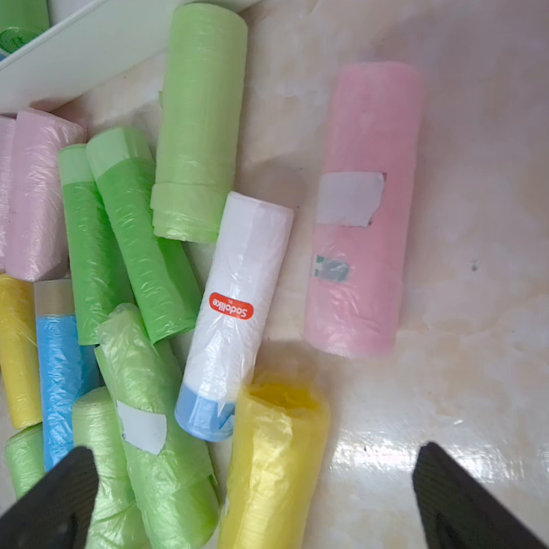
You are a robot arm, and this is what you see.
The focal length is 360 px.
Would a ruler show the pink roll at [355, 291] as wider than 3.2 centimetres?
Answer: Yes.
